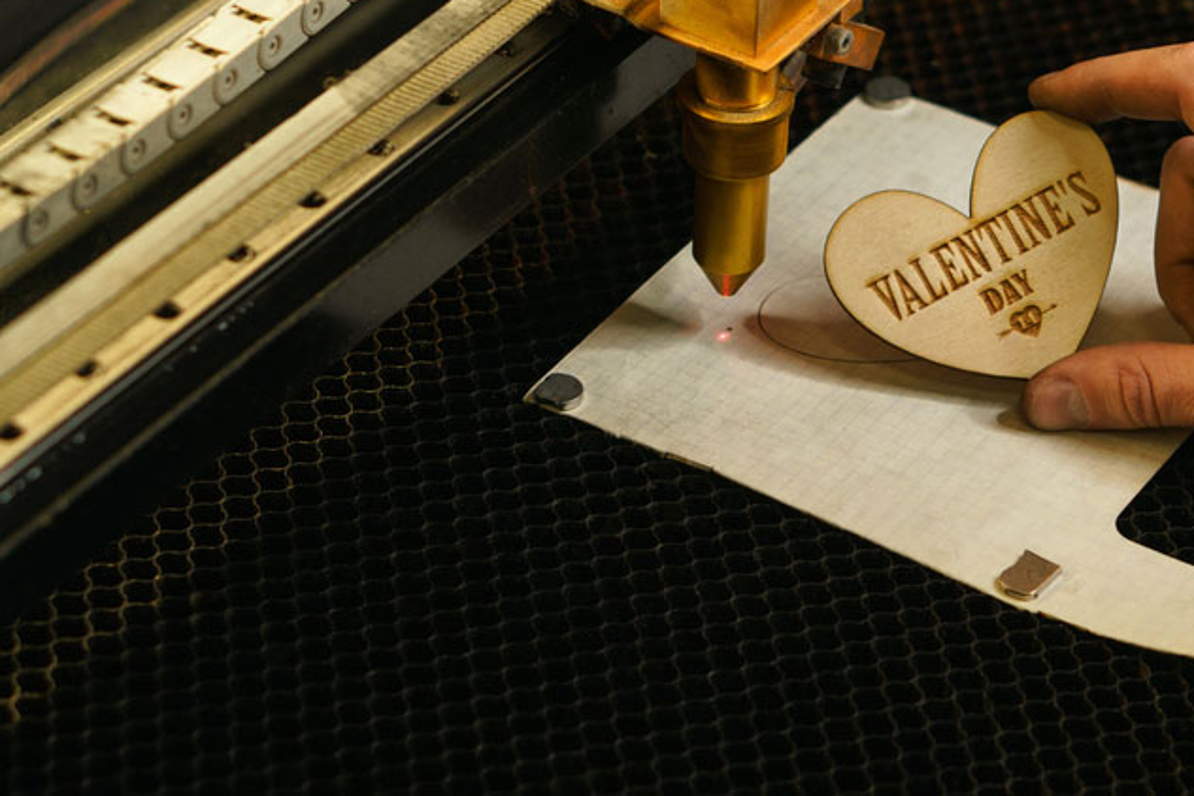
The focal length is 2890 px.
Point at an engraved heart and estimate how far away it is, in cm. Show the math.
Location: (987, 253)
Opposite edges: (855, 317), (1119, 189)
Span in pixels = sqrt((1119 - 855)^2 + (317 - 189)^2) = 293 px
Real span: about 7.3 cm
Distance from the camera = focal length * real span / span in pixels = 2890 * 7.3 / 293 = 72.0 cm
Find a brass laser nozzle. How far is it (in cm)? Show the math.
Location: (732, 163)
Opposite edges: (729, 295), (734, 65)
Span in pixels = sqrt((734 - 729)^2 + (295 - 65)^2) = 230 px
Real span: about 5.4 cm
Distance from the camera = focal length * real span / span in pixels = 2890 * 5.4 / 230 = 67.9 cm
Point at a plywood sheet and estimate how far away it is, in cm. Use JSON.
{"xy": [940, 419], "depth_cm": 71.1}
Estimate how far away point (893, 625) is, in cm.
66.0
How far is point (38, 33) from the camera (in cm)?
74.1
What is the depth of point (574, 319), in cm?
72.9
